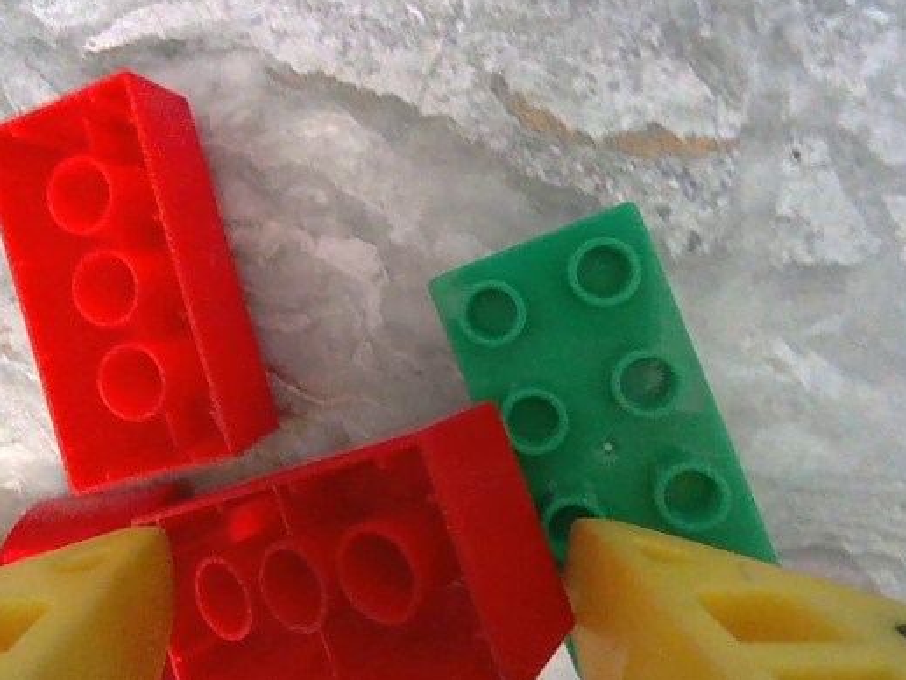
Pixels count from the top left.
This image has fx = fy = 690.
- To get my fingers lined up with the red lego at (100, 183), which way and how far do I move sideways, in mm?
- left by 45 mm
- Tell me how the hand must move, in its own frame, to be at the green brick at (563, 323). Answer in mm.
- right by 27 mm / up by 27 mm / forward by 17 mm
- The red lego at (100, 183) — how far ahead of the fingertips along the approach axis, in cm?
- 4 cm
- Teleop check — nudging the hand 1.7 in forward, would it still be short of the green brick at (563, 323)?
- no
